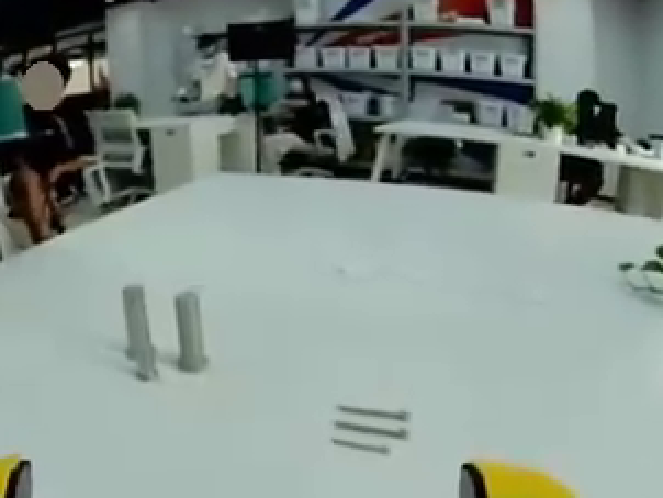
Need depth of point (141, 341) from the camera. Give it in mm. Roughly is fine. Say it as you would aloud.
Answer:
three hundred sixty-six millimetres
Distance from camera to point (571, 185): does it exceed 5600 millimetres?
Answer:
nope
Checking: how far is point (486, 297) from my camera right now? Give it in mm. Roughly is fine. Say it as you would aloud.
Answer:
five hundred twenty-seven millimetres
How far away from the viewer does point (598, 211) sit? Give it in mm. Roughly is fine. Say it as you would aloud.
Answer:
one thousand eleven millimetres
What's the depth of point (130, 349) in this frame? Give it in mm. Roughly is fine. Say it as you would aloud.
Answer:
three hundred sixty-nine millimetres
